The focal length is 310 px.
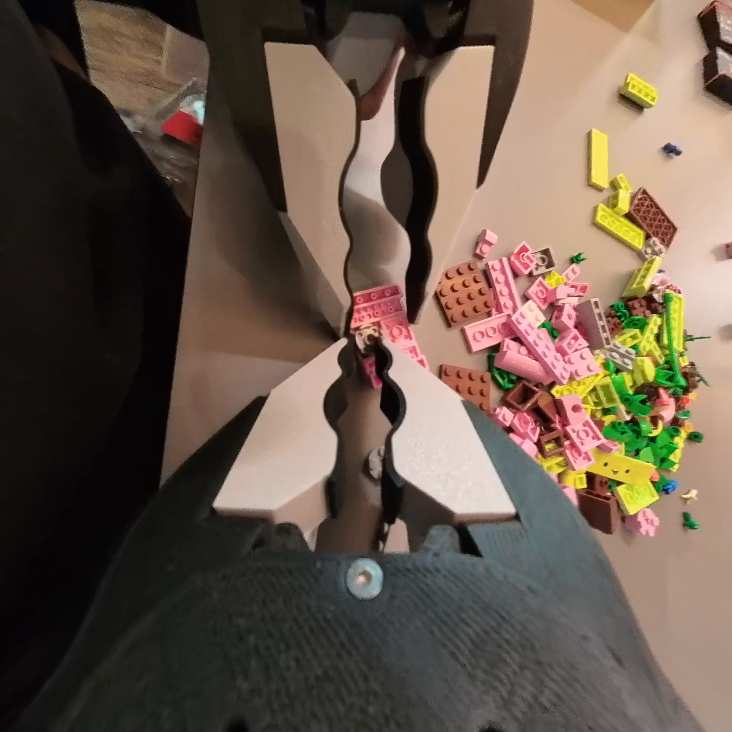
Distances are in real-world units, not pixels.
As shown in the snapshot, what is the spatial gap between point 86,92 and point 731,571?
1.542ft

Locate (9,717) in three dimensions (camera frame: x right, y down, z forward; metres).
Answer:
(-0.129, 0.127, 0.111)

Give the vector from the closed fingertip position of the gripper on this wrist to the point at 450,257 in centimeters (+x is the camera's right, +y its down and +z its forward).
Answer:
(5.1, -5.1, 3.2)

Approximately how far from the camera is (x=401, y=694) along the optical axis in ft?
0.128

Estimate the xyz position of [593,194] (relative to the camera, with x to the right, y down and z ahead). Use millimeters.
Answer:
(174, -131, 234)

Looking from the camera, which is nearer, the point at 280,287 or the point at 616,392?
the point at 280,287

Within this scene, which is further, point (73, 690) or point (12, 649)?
point (12, 649)

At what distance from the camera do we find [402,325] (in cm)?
16.2

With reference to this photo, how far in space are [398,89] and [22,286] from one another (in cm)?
14.0

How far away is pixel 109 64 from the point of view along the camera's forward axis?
815 mm

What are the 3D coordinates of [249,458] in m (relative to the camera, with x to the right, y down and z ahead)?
(-0.028, 0.022, 0.075)

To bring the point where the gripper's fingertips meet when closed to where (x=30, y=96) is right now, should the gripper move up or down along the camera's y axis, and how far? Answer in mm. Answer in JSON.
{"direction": "up", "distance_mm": 57}

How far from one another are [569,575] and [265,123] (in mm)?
130

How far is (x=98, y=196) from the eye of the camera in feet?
0.368

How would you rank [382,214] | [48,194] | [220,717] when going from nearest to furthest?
[220,717], [48,194], [382,214]

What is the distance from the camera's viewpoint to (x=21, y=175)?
0.078 m

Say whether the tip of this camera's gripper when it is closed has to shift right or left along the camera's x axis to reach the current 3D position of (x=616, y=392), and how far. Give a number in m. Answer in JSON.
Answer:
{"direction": "right", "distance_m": 0.152}

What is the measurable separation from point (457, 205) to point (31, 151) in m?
0.131

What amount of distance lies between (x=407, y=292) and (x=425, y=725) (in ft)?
0.453

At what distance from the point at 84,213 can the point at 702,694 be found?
41.6cm

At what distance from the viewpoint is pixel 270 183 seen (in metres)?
0.098

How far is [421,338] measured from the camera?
0.171 metres

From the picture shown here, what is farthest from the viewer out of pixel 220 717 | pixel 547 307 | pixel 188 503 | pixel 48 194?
pixel 547 307

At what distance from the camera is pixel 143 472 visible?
12.5cm

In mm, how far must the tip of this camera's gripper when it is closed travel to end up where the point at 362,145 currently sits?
115

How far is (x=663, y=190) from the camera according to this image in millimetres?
262

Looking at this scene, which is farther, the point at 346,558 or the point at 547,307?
the point at 547,307
